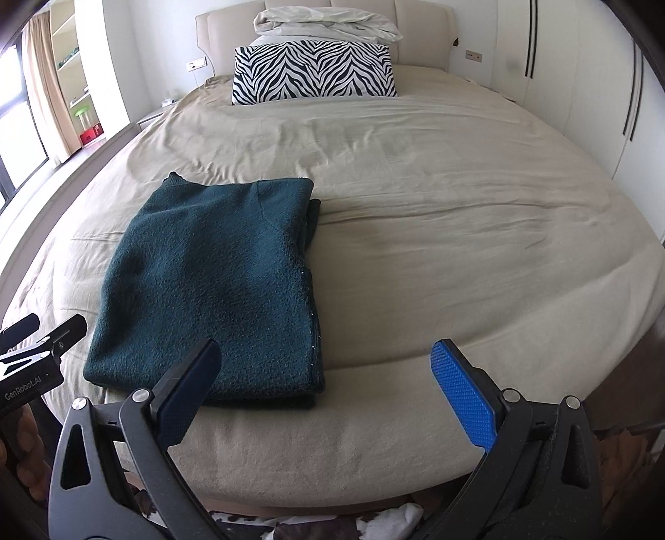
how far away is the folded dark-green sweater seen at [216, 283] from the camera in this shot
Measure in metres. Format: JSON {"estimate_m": 0.225}
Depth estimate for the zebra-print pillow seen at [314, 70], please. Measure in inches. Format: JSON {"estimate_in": 29.7}
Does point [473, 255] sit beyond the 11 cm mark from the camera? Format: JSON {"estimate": true}
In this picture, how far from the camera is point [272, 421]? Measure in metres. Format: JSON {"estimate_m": 0.174}
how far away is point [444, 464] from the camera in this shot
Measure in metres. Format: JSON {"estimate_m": 0.140}
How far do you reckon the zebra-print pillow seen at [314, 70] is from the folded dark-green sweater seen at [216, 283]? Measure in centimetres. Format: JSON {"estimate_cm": 92.6}
